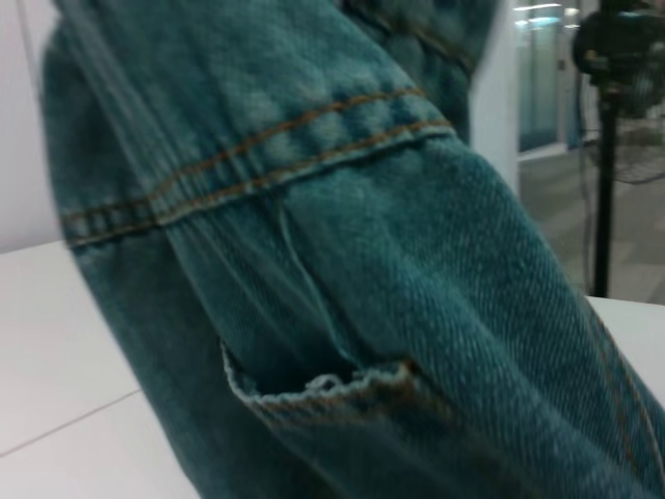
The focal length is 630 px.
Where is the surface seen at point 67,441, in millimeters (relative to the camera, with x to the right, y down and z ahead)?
(-163, 119, 403)

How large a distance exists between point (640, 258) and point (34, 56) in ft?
7.588

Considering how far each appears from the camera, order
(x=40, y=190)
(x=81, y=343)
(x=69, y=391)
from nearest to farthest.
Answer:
(x=69, y=391) → (x=81, y=343) → (x=40, y=190)

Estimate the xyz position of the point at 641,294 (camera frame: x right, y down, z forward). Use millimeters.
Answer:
(1047, 139, 2120)

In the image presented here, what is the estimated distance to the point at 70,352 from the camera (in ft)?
1.816

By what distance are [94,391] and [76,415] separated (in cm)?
3.7

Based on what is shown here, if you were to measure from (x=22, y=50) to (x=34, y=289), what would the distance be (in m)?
0.384

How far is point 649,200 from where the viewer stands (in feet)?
11.587

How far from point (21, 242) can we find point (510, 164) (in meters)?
0.741

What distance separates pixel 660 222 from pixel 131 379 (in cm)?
308.6

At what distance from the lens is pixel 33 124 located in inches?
37.90

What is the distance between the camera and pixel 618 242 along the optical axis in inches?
108.38

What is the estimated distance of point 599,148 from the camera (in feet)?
4.634

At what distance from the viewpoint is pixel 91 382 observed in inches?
19.21

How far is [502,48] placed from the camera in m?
0.647

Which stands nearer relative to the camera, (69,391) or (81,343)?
(69,391)

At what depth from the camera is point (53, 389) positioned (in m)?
0.482

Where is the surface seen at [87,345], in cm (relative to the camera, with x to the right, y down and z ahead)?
(-21.2, 8.3, 56.8)

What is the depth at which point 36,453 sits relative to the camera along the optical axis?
1.280 ft

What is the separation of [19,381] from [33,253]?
52.2 centimetres

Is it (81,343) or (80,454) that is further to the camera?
(81,343)

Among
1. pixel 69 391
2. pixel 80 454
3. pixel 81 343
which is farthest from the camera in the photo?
pixel 81 343

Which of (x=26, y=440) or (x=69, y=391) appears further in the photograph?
(x=69, y=391)
